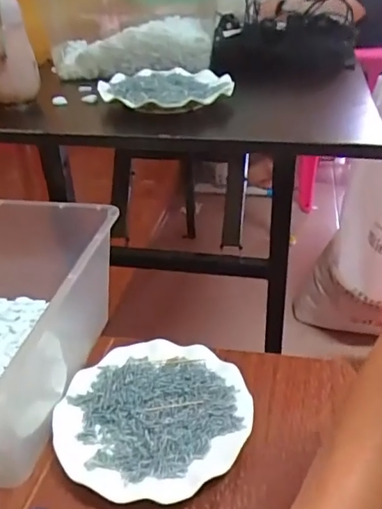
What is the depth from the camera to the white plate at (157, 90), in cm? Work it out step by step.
Edge pixels: (97, 90), (234, 83)
Actual span across the view ≈ 19.1 cm
Span in the image = √((234 - 97)² + (90 - 83)²) = 137 px
Focal length ≈ 510 px
Distance = focal length × actual span / span in the image = 510 × 19.1 / 137 = 71.1 cm
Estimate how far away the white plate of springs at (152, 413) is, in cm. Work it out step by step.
Edge pixels: (51, 422), (253, 422)
Actual span across the view ≈ 19.6 cm
Span in the image = 253 - 51 = 202 px
Distance = focal length × actual span / span in the image = 510 × 19.6 / 202 = 49.5 cm
